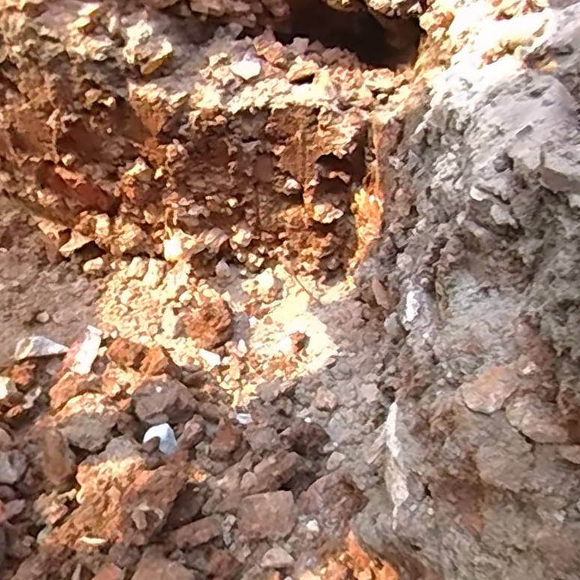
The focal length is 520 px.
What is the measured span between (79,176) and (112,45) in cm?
19.0

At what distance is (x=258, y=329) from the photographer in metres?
0.79

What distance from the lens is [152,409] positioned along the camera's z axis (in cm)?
63.6

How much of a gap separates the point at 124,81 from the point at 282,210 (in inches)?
10.60

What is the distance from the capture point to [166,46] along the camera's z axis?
0.65 m

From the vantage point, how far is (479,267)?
0.35 meters

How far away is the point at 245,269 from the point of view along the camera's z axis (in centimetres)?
82.4

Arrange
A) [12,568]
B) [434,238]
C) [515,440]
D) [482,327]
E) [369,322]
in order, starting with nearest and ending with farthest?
[515,440] < [482,327] < [434,238] < [12,568] < [369,322]

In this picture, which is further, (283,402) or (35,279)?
(35,279)

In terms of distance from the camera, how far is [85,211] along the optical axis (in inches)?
31.29

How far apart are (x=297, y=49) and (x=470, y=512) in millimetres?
585

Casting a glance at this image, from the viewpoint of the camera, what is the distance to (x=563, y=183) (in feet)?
0.84

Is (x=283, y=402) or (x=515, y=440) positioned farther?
(x=283, y=402)

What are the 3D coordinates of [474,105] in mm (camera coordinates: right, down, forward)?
(130, -130, 367)

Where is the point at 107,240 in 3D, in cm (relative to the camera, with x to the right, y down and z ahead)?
(-28.0, -7.5, 80.1)

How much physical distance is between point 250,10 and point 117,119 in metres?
0.22

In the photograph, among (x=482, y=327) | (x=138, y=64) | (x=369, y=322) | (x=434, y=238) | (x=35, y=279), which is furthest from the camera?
(x=35, y=279)

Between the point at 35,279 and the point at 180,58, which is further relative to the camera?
the point at 35,279

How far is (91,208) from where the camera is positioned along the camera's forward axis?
2.604 feet

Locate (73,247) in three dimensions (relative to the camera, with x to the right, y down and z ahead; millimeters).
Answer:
(-339, -66, 817)

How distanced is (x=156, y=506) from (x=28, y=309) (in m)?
0.43

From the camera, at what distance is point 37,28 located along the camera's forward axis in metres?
0.63

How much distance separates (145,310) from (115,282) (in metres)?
0.07
